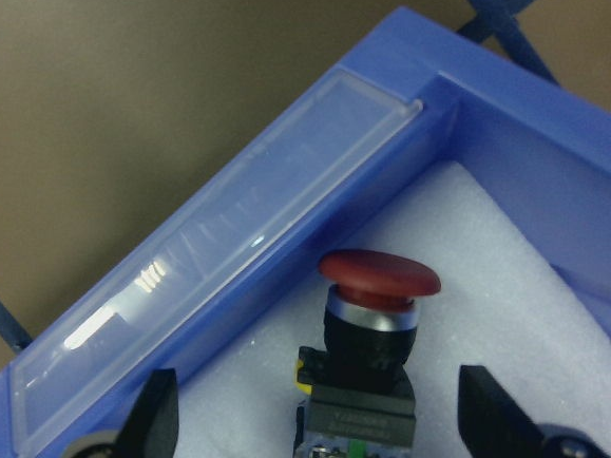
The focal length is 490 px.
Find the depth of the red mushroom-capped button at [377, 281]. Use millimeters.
146
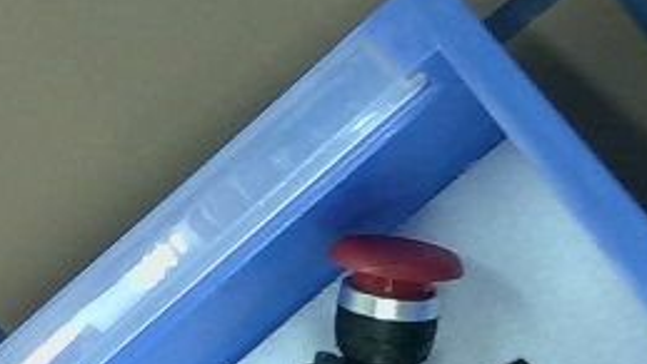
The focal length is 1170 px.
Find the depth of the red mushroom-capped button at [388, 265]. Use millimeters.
325
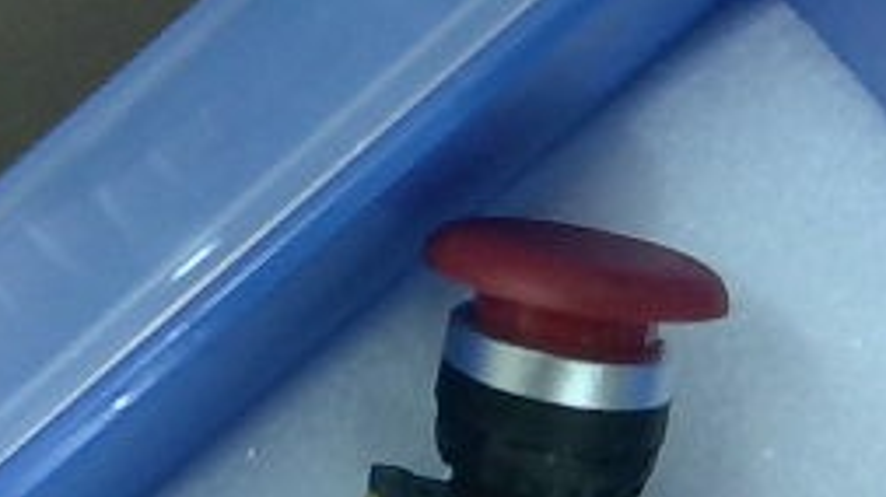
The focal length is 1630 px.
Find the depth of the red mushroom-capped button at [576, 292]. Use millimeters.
197
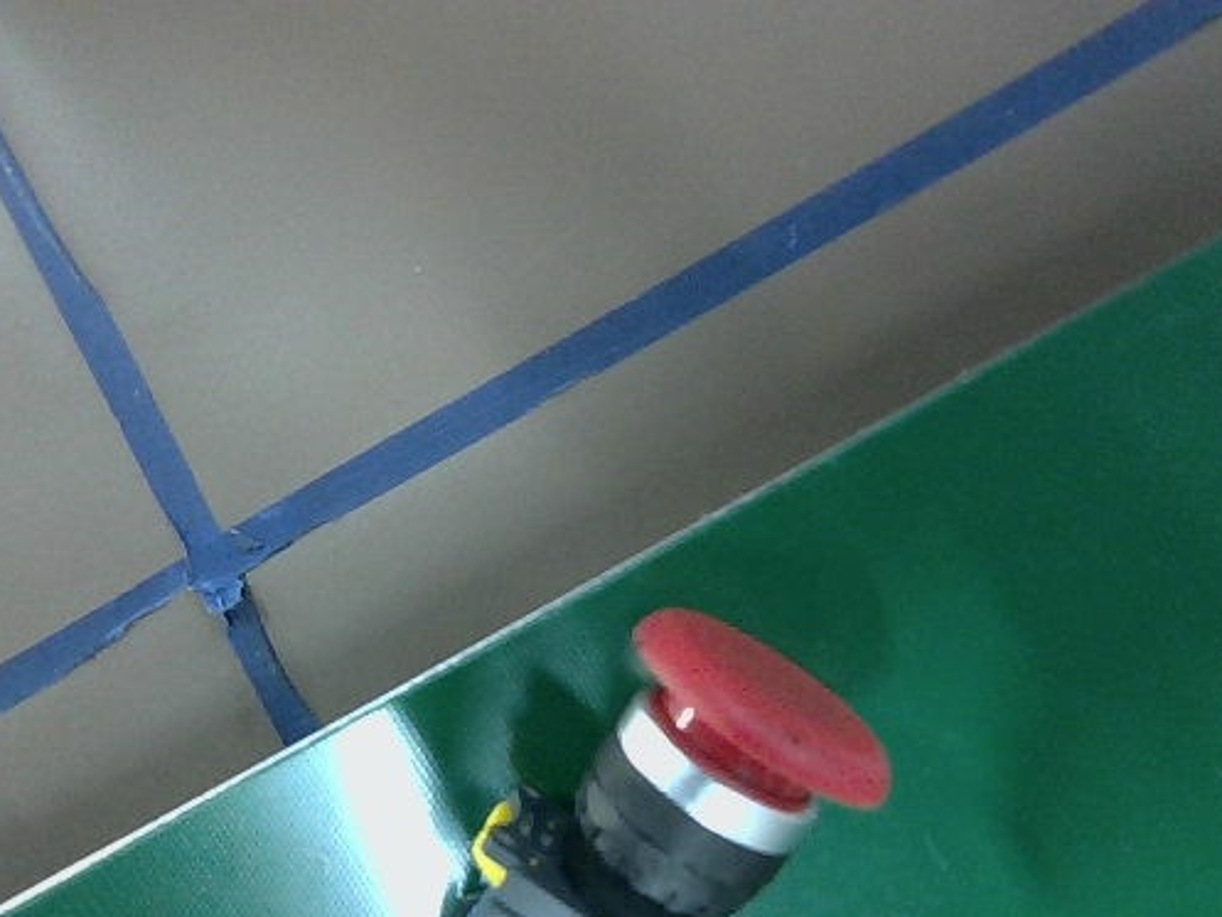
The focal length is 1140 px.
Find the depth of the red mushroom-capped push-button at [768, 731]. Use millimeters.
146
